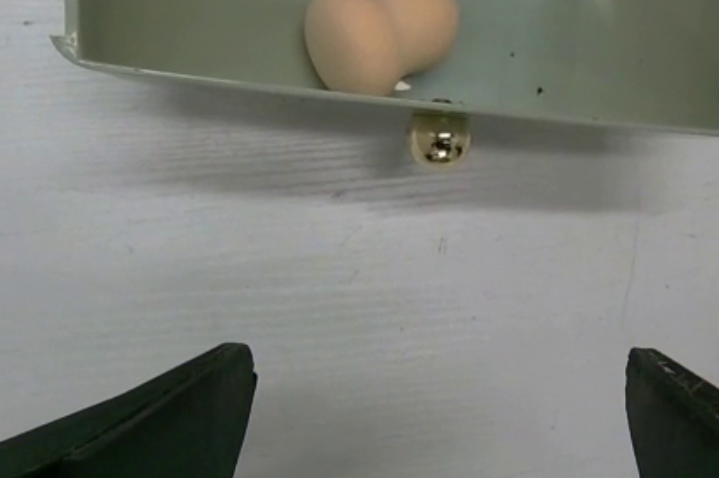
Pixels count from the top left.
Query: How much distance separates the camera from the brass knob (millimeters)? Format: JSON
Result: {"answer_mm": 228}
